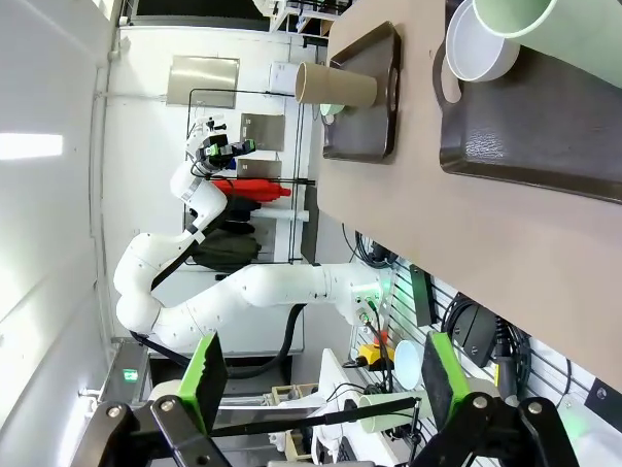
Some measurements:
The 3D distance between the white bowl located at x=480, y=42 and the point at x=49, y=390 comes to 3.62 m.
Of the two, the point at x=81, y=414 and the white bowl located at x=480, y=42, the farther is the point at x=81, y=414.
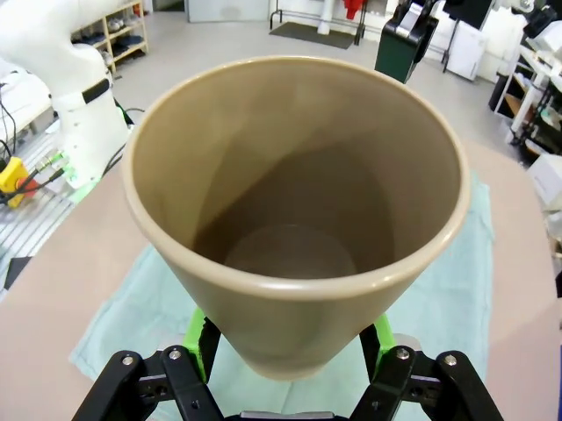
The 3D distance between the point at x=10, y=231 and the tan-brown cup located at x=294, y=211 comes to 0.63 m.
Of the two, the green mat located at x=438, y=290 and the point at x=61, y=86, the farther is the point at x=61, y=86.
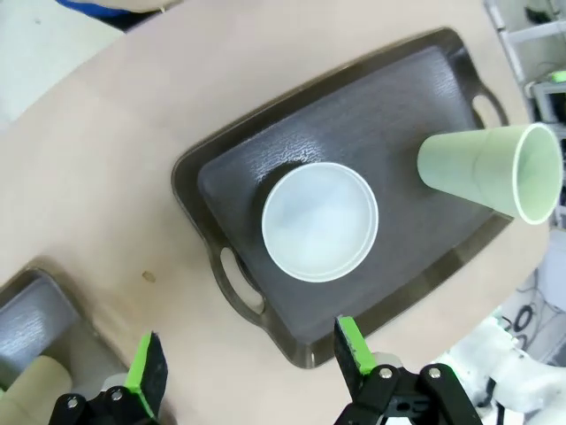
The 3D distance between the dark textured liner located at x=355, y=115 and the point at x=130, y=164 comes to 0.25 m.
